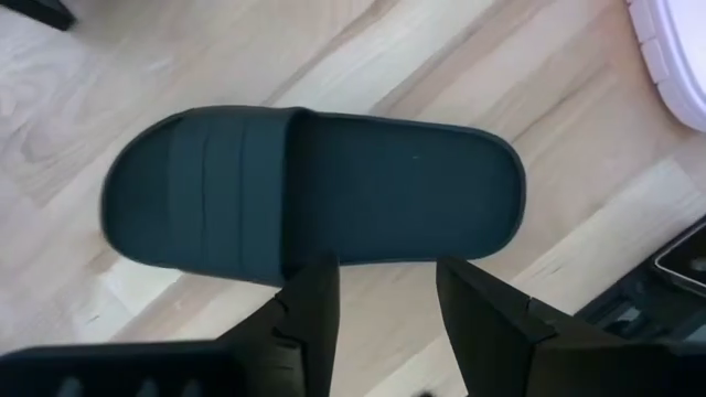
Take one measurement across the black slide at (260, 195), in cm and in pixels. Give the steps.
Physical size ≈ 23.4 cm
Edge pixels: (104, 190), (523, 205)
Size in the image = √((523 - 104)² + (205 - 190)²) = 419 px
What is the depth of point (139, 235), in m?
0.205
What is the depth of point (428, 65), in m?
0.218
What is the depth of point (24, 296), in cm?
23.5
